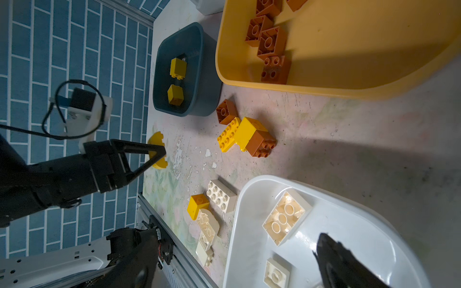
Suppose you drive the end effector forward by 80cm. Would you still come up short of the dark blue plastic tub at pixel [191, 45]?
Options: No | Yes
No
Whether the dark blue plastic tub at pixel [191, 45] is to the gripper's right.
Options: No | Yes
No
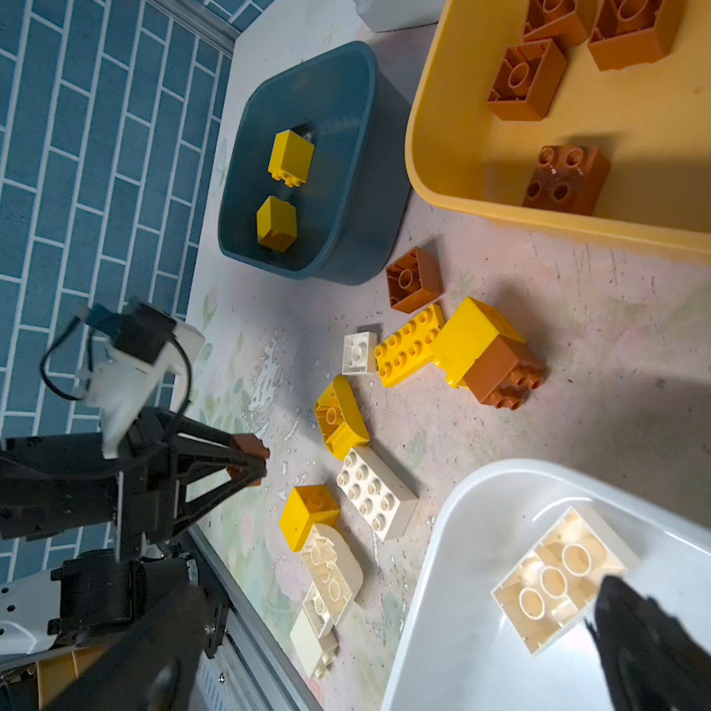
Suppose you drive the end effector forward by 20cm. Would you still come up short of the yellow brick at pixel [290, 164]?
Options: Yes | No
Yes
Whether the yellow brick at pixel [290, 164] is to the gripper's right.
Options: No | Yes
No
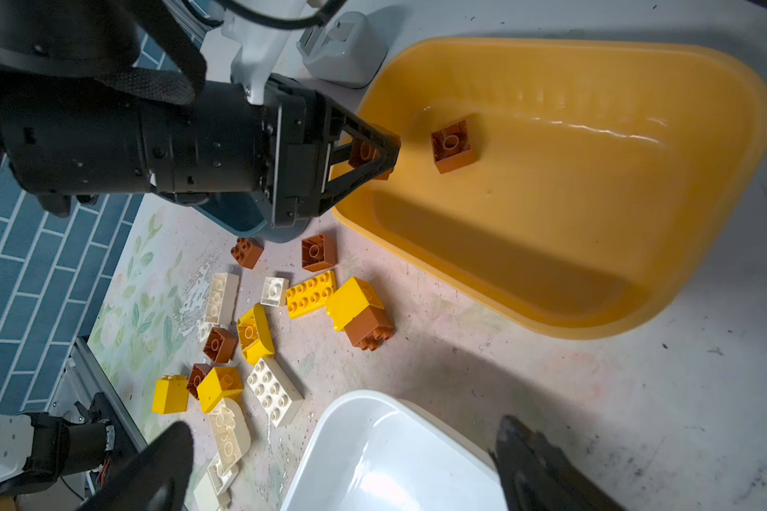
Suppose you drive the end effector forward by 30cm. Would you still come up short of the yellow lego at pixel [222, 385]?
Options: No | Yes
No
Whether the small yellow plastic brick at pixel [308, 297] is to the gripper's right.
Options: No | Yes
No
